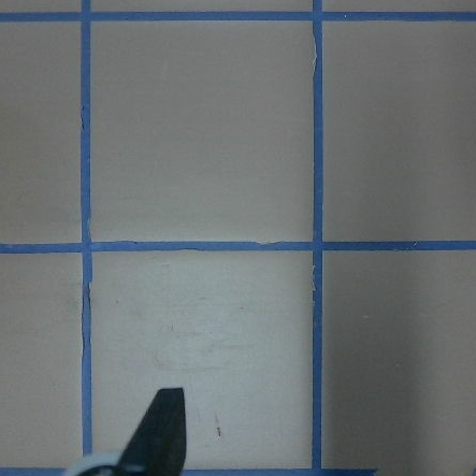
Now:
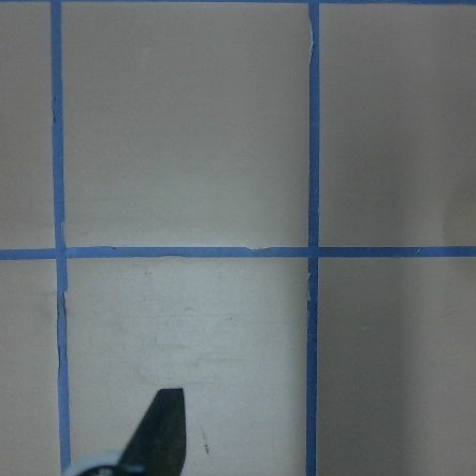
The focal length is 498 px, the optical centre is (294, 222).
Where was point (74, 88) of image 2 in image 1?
[101, 97]
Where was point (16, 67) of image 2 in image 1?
[50, 79]
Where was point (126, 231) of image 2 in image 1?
[146, 227]
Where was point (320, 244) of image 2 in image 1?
[324, 238]
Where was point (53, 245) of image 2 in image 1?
[79, 240]
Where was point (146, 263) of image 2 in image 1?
[164, 256]
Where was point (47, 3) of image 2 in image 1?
[78, 23]
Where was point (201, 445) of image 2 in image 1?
[214, 427]
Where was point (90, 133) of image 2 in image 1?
[115, 138]
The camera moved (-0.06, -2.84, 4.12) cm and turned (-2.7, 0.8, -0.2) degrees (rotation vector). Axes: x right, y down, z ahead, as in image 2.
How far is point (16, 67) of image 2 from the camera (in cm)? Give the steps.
Same point in image 1: (50, 79)
Lens distortion: small
With the camera's turn undone = (50, 79) rotated by (2.7, -0.8, 0.2) degrees = (38, 51)
Disparity in x = 38 − 16 = 22 px
Pixels from centre = 38 − 294 = -256 px
Depth = (focal length × move right − pixels from centre × move ahead) ÷ disparity = (498 × (-0.06) − (-256) × 4.12) ÷ 22 = (-29.88 − (-1054.72)) ÷ 22 = 1024.84 ÷ 22 = 46.6 cm
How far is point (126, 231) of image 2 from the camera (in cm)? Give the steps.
Same point in image 1: (146, 227)
Lens distortion: small
With the camera's turn undone = (146, 227) rotated by (2.7, -0.8, 0.2) degrees = (138, 203)
Disparity in y = 203 − 231 = -28 px
Pixels from centre = 203 − 222 = -19 px
Depth = (focal length × move down − pixels from centre × move ahead) ÷ disparity = (498 × (-2.84) − (-19) × 4.12) ÷ (-28) = (-1414.32 − (-78.28)) ÷ (-28) = -1336.04 ÷ (-28) = 47.7 cm
